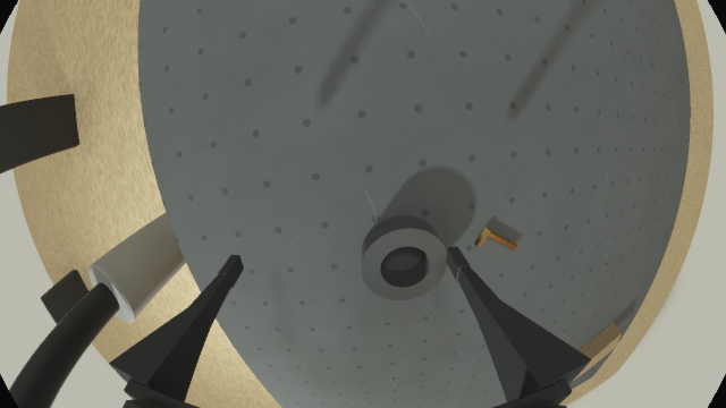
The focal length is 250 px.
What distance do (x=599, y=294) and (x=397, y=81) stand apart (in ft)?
1.15

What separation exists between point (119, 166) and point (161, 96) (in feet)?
4.41

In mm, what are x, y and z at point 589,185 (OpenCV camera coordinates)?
(197, -16, 153)

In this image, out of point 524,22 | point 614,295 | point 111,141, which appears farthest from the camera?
point 111,141

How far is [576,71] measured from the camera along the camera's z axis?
0.399 feet

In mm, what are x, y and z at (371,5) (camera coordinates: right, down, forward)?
(5, -118, 115)

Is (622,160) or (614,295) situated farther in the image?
(614,295)

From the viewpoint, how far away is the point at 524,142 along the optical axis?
143mm

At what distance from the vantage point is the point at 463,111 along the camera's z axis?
0.14 meters

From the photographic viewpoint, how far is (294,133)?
0.14 m

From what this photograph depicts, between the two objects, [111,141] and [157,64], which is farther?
[111,141]

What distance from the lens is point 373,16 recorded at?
4.62 inches

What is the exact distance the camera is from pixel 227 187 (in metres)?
0.15

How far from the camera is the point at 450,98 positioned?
0.442 ft

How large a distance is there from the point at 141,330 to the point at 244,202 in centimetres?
239.2

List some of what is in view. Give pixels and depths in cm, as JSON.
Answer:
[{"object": "box", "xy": [600, 346], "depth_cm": 22.2}, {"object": "hex key", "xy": [494, 237], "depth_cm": 16.2}]

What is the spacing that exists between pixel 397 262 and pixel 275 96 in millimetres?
137

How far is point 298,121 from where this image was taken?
14.0cm
